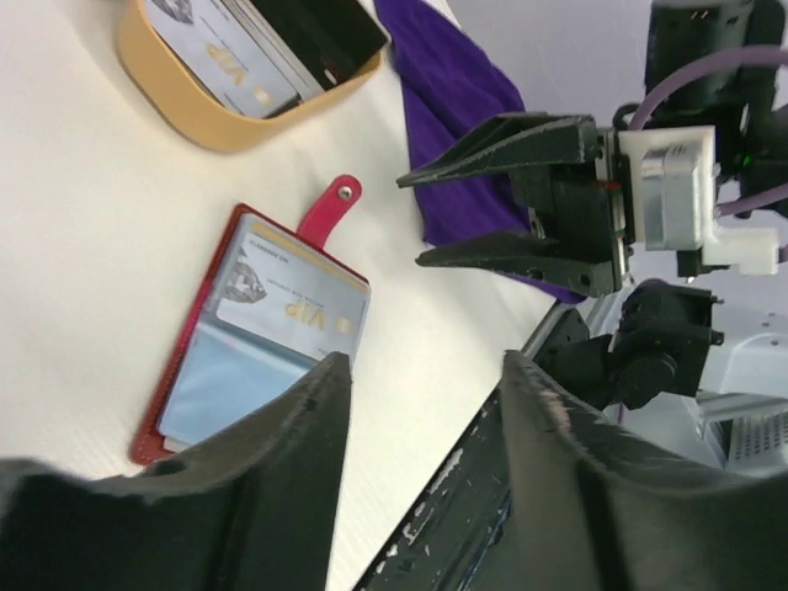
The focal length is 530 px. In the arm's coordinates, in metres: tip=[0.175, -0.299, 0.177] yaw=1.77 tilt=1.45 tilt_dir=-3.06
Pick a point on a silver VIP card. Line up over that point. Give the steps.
Silver VIP card: pixel (207, 40)
Going straight down, the gripper lands at: (189, 463)
Gap right in the image ≈ -0.057 m (as if seen from straight overhead; perspective puts the point's pixel right of the landing spot)
Gap up in the image ≈ 0.228 m
Image right, in the arm's axes = (cos(yaw), sin(yaw)) = (cos(1.77), sin(1.77)) = (-0.198, 0.980)
Image up, in the arm's axes = (-sin(yaw), cos(yaw)) = (-0.980, -0.198)
Move = gap right × image right + gap up × image up = -0.057 × (-0.198, 0.980) + 0.228 × (-0.980, -0.198) = (-0.212, -0.101) m
Goal = tip + move = (0.175, -0.299) + (-0.212, -0.101) = (-0.037, -0.400) m
Length of the move = √((-0.212)² + (-0.101)²) = 0.235 m
Lined up before the move (within 0.02 m)? 0.235 ≥ 0.02, so no
